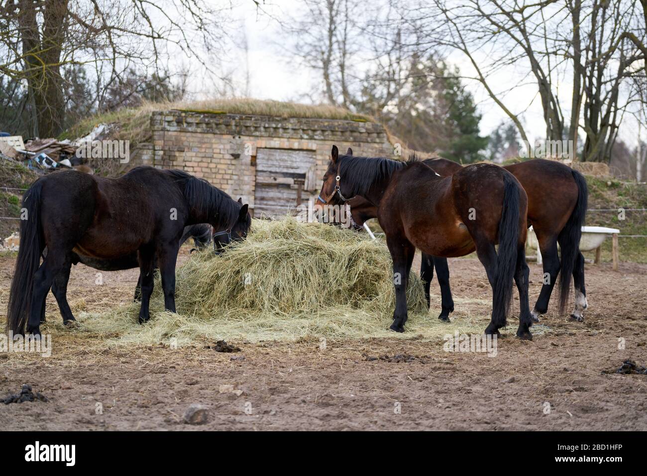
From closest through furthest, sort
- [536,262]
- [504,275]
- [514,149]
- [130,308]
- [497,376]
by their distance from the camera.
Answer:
[497,376] < [504,275] < [130,308] < [536,262] < [514,149]

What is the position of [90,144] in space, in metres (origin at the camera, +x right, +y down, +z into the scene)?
(-6.08, -2.43, 15.02)

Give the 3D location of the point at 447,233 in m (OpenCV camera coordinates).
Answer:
(1.18, -0.05, 5.48)

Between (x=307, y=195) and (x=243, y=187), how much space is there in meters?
1.72

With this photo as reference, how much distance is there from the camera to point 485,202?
516 cm

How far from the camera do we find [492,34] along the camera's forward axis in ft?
47.5

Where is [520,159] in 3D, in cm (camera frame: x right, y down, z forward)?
(620, -246, 1812)

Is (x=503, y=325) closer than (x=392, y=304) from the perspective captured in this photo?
Yes

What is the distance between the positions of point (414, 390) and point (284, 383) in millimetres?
876

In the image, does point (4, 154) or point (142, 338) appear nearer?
point (142, 338)

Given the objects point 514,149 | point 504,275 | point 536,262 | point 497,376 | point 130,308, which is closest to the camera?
point 497,376

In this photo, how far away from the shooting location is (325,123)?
615 inches

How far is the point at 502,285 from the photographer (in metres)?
5.12

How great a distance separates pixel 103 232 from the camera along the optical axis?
5516 millimetres

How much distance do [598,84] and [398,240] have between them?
16966 millimetres

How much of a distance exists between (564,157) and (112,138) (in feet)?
42.0

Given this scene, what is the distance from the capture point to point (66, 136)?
16688 millimetres

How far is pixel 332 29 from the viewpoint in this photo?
2956 cm

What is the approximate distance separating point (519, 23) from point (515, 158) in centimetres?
624

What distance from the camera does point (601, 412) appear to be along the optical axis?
129 inches

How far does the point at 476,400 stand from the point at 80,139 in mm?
14887

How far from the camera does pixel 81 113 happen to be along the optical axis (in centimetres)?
2034

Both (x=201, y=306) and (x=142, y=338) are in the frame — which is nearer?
(x=142, y=338)
